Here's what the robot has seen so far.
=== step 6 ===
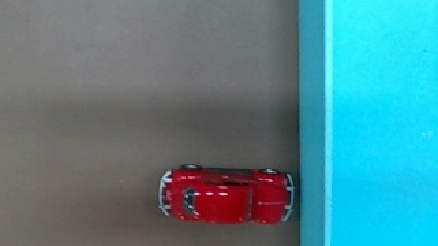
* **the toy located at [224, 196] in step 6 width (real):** 2 inches.
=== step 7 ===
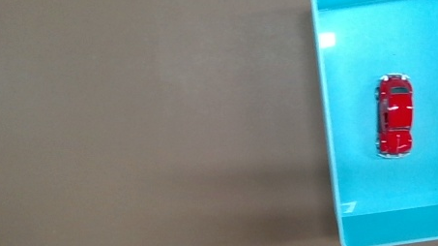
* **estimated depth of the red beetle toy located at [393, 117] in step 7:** 19 inches.
